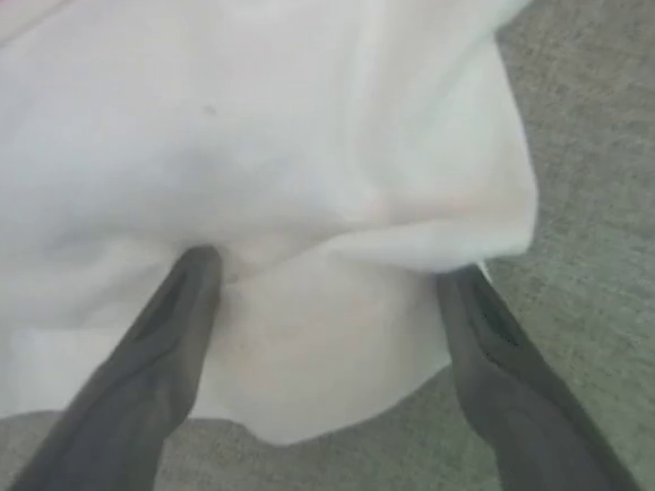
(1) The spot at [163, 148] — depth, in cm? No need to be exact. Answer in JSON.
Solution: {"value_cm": 9}
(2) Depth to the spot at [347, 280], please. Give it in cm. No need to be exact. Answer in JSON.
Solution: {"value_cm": 10}
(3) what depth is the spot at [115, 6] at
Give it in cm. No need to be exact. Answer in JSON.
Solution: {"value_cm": 9}
